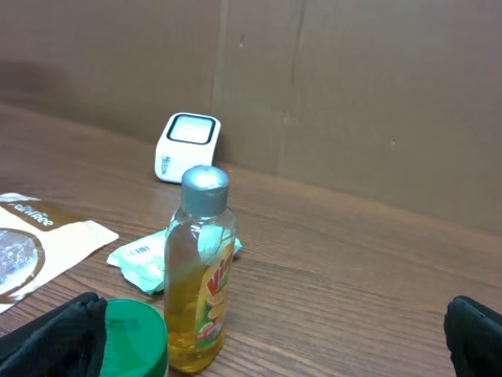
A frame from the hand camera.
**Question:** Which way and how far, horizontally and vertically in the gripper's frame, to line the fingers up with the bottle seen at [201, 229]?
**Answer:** Left: 5.5cm, then down: 4.8cm

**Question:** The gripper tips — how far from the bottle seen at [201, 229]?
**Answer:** 14.0cm

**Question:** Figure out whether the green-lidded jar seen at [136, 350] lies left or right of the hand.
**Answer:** Left

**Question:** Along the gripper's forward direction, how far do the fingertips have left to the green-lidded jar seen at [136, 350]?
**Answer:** 6.2cm

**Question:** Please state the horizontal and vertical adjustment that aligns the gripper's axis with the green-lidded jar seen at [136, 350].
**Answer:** Left: 8.3cm, then down: 9.2cm

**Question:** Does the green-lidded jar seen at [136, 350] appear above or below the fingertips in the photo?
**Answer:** Below

